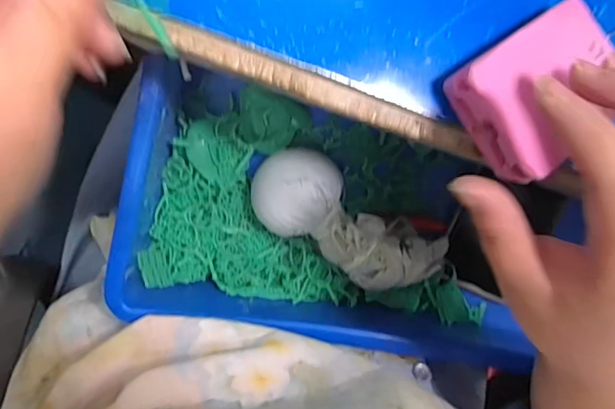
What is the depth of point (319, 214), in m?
0.33
